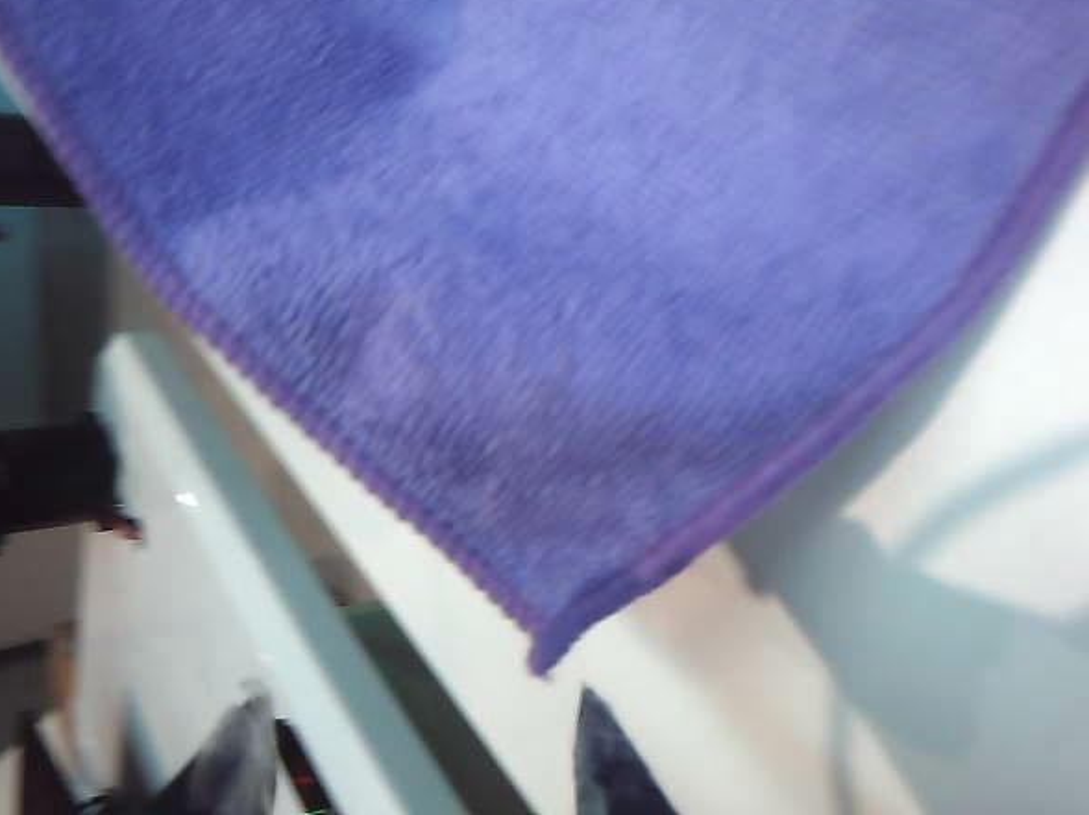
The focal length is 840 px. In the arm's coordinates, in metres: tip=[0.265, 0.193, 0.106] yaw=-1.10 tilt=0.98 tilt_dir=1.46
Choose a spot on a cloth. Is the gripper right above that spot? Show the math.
Cloth: at (553, 206)
Going straight down, the gripper lands at: (810, 572)
Error right in the picture ~ -0.031 m
Error up in the picture ~ 0.062 m
Picture right, in the arm's axes = (cos(yaw), sin(yaw)) = (cos(-1.10), sin(-1.10)) = (0.454, -0.891)
Picture up, in the arm's axes = (-sin(yaw), cos(yaw)) = (0.891, 0.454)
Move = error right * picture right + error up * picture up = -0.031 * (0.454, -0.891) + 0.062 * (0.891, 0.454) = (0.041, 0.056) m
Goal = tip + move = (0.265, 0.193) + (0.041, 0.056) = (0.306, 0.249) m
Length of the move = sqrt(0.041**2 + 0.056**2) = 0.069 m
Lined up (within 0.02 m)? 0.069 >= 0.02, so no
